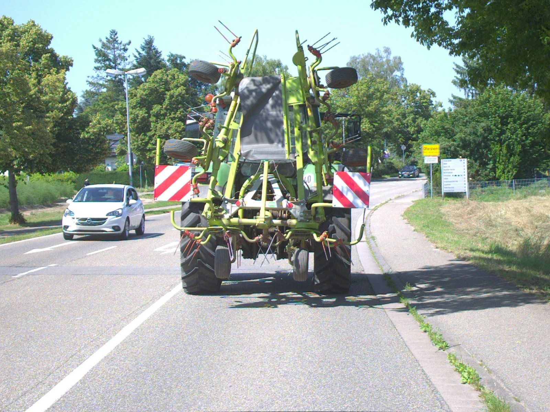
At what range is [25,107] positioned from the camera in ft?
133

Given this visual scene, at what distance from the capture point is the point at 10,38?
42.2 metres

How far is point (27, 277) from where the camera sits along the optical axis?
19376mm

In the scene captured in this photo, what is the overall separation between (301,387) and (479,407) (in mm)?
1426

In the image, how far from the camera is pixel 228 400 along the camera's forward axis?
8.33m

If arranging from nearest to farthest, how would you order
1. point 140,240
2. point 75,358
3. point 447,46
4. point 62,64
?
point 75,358, point 447,46, point 140,240, point 62,64

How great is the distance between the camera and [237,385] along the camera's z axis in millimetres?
8991

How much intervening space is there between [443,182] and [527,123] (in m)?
6.62

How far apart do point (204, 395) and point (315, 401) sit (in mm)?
825

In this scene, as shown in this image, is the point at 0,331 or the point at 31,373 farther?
the point at 0,331

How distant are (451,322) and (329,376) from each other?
3.48m

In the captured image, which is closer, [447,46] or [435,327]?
[435,327]

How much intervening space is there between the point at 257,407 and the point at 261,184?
307 inches

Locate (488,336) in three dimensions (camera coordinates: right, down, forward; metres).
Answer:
(2.07, 1.26, 11.38)

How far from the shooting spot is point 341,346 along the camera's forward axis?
11.1m

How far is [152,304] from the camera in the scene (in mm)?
15030

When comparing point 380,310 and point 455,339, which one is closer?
point 455,339

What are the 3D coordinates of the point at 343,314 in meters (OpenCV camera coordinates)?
(0.81, 1.26, 13.75)

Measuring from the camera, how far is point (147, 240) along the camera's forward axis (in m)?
30.5

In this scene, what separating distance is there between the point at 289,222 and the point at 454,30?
6.42 m

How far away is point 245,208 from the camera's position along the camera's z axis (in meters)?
14.0

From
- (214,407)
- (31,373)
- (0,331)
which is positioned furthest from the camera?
(0,331)

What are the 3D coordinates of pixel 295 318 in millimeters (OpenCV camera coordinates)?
(236, 1261, 13338)
